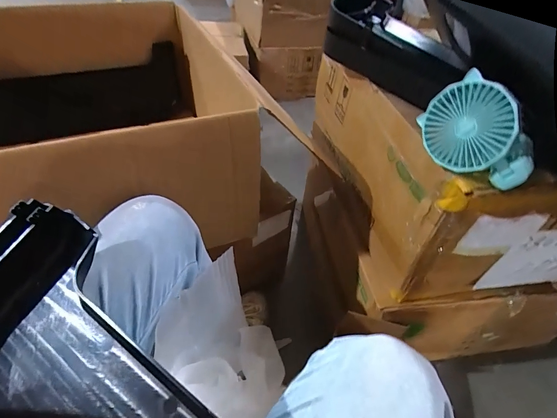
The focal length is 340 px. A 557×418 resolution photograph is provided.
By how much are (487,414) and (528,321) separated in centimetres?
22.5

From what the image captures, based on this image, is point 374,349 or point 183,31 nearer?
point 374,349

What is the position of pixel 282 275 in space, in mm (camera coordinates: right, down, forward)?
(12, 185, 930)

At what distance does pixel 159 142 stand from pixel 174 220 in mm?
99

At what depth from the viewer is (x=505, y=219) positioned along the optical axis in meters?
0.43

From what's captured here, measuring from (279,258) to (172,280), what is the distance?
0.48m

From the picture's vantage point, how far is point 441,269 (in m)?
0.53

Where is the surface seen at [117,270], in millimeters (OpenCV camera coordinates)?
(-169, 64, 353)

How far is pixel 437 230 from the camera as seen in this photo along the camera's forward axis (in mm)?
461

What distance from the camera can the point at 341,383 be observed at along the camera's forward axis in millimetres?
303

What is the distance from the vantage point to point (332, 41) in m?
0.64

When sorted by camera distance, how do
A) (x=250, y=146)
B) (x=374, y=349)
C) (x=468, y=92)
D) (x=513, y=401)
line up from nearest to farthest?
(x=374, y=349) → (x=468, y=92) → (x=250, y=146) → (x=513, y=401)

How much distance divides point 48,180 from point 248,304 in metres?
0.51

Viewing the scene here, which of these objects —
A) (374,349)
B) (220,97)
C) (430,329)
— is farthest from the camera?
(220,97)

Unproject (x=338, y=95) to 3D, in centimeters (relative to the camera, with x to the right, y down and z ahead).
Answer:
(12.4, -23.6, 69.8)

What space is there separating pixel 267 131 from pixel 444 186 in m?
0.97

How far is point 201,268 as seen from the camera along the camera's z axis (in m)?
0.46

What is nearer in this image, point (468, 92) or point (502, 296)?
point (468, 92)

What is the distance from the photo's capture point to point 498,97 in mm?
350

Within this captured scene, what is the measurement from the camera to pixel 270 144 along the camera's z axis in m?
1.40

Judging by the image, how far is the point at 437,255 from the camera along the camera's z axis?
49.4 cm

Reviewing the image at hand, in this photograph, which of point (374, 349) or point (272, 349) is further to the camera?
point (272, 349)

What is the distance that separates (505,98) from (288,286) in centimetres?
72.3
